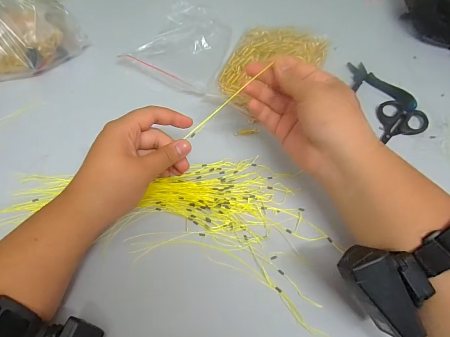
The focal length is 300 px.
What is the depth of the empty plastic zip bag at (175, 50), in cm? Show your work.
Opposite edges: (131, 51), (220, 96)
True size ~ 16.1 cm
Apparent size = sqrt((220 - 131)**2 + (96 - 51)**2) = 100 px
Distance = focal length * true size / apparent size = 300 * 16.1 / 100 = 48.3 cm
